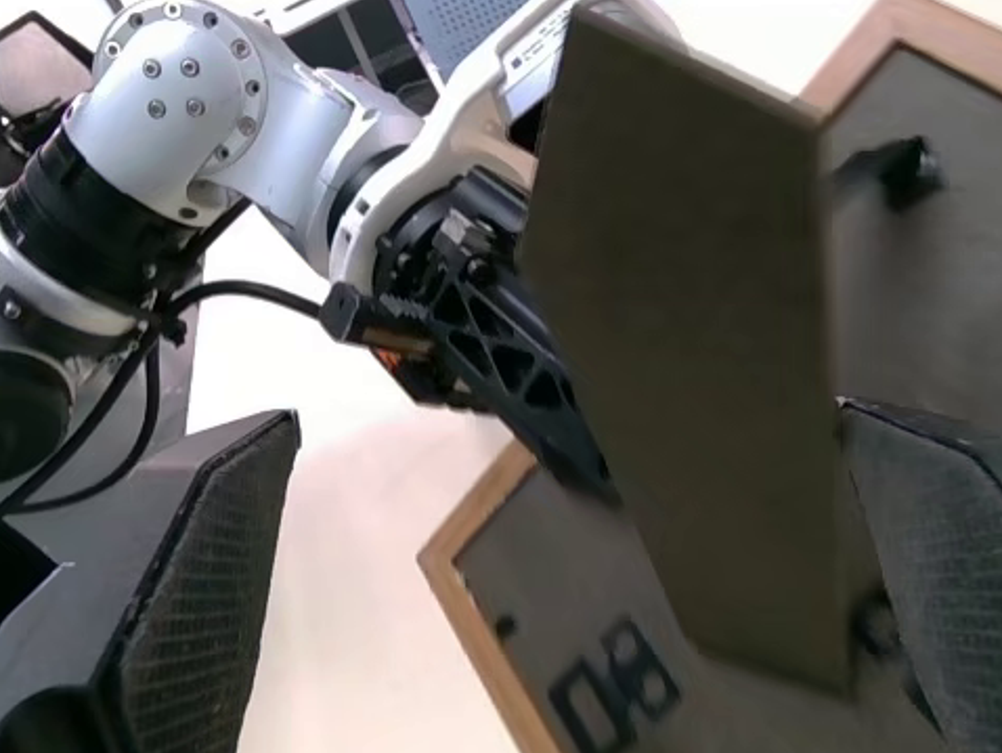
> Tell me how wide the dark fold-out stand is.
0.037 m
